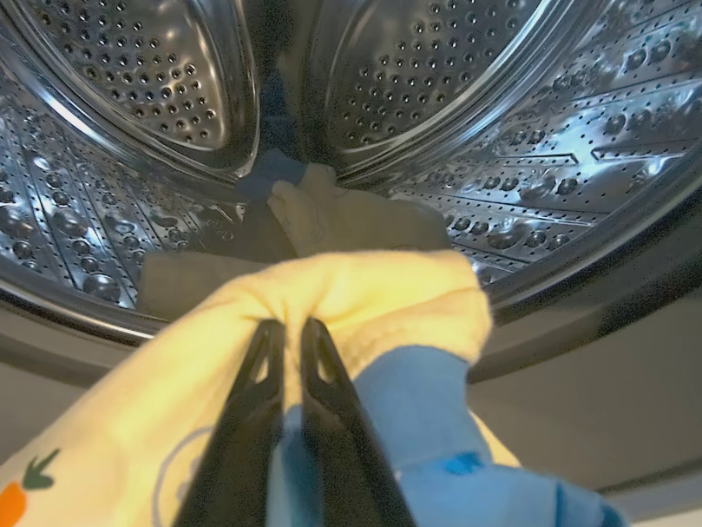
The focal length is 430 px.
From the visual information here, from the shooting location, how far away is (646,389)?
0.409ft

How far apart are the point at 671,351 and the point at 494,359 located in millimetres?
54

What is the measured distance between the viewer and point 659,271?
5.33 inches

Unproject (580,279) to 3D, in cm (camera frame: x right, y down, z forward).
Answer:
(7.8, 0.6, 15.6)

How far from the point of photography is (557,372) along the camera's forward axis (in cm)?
14.5

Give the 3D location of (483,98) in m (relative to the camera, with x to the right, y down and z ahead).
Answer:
(0.112, -0.141, 0.381)

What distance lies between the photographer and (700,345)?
0.390ft

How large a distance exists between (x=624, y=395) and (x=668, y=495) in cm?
2.7

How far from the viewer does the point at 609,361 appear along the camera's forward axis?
135 millimetres

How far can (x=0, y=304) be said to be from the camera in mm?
154

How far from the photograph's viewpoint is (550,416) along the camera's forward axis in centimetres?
13.9

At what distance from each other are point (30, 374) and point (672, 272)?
0.217m

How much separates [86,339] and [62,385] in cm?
2.6

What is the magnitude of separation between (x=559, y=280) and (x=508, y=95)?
258 mm

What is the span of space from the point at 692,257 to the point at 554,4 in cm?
28.6

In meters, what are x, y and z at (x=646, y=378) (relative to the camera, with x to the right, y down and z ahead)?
(0.081, 0.032, 0.126)

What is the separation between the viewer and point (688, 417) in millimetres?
115

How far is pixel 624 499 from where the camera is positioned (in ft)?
0.409

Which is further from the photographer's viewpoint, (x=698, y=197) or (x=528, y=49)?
(x=528, y=49)
